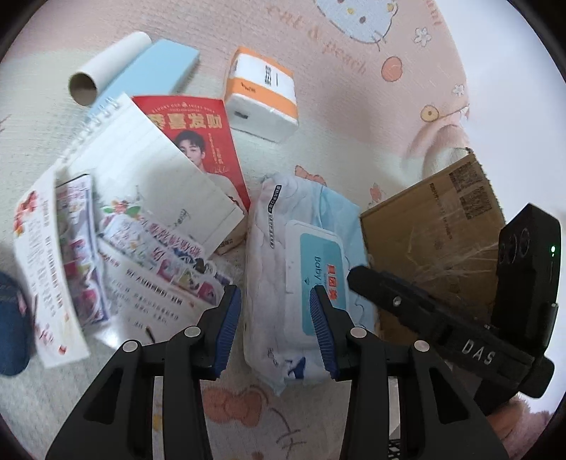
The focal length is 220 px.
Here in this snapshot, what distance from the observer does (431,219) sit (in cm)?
20.9

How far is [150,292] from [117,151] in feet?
0.297

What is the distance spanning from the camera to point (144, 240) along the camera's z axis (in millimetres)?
111

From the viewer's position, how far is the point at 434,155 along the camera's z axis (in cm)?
44.0

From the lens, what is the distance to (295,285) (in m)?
0.141

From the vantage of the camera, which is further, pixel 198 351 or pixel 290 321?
pixel 290 321

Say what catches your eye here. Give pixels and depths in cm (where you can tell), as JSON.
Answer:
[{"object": "cardboard tube", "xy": [106, 67]}, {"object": "blue denim pouch", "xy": [10, 326]}, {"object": "light blue box", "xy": [159, 70], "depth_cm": 13.6}, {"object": "spiral notepad", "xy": [149, 177], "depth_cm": 11.4}, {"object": "large cardboard box", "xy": [435, 240], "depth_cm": 20.3}]

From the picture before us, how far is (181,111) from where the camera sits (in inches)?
5.47

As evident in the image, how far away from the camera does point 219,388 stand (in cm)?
11.4

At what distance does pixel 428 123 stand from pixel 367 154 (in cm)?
27.0

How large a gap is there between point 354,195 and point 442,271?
0.586 feet

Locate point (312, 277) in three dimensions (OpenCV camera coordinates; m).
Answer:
(0.024, 0.031, 0.152)

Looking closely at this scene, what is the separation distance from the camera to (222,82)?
8.75 inches

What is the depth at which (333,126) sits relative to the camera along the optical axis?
34.9 centimetres

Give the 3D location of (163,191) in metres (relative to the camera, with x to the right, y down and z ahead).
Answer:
(-0.072, -0.027, 0.120)

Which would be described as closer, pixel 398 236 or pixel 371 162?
pixel 398 236

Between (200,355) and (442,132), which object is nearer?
(200,355)

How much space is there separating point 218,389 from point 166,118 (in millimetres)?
196
